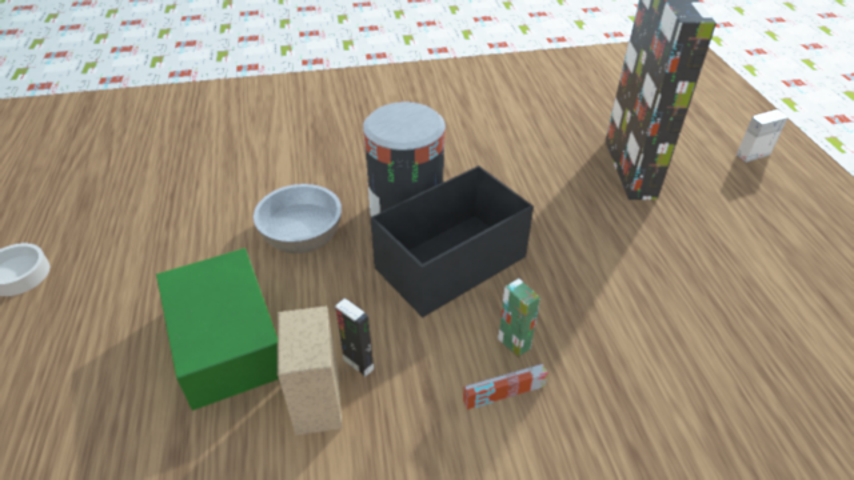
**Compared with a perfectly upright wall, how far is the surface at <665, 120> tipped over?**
0°

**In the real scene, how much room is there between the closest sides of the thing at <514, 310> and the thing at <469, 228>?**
6 centimeters

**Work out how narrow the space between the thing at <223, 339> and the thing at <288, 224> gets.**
3 centimeters

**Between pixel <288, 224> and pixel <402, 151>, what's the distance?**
15 centimeters

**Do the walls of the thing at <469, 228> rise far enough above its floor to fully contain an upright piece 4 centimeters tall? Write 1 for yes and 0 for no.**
1

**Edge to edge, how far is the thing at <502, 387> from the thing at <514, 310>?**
2 centimeters

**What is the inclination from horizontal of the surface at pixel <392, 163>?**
90°

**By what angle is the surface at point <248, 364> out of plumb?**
0°

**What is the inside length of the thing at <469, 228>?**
12 centimeters

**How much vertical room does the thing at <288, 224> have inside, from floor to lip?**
2 centimeters

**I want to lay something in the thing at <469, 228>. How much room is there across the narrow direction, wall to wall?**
7 centimeters

